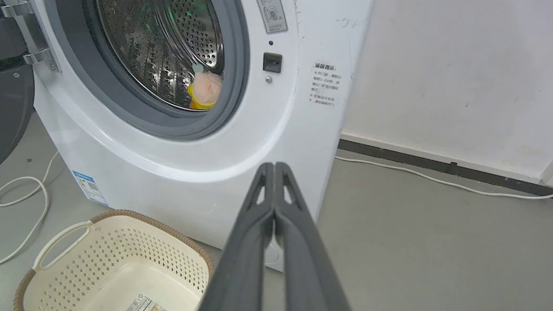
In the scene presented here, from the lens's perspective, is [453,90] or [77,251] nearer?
[77,251]

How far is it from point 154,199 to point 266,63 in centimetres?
41.3

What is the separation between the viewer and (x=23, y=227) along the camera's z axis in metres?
0.64

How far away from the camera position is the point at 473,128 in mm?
776

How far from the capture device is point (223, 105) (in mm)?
367

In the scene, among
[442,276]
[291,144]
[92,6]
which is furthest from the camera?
[442,276]

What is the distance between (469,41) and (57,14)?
2.879 feet

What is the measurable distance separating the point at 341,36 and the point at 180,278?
571mm

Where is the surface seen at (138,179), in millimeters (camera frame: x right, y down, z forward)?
(-291, 50, 529)

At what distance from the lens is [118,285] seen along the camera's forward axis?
0.55 metres

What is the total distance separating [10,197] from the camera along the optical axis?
0.71 metres

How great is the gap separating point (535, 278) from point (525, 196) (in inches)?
11.76

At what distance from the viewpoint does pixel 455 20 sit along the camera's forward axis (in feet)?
2.11

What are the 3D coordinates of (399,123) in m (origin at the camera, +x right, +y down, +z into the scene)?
(0.396, -0.103, 0.849)

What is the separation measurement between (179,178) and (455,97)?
2.543ft

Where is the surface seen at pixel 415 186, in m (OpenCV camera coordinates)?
(0.446, 0.100, 0.841)

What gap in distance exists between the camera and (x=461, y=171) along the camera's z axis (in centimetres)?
85.2

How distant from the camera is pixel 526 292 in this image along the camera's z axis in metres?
0.59

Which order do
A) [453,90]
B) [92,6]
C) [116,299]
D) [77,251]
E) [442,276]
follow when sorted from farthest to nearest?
[453,90] → [442,276] → [116,299] → [77,251] → [92,6]

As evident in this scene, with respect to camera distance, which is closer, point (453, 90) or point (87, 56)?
point (87, 56)

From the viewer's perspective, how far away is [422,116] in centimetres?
80.9

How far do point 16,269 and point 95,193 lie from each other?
23.9cm
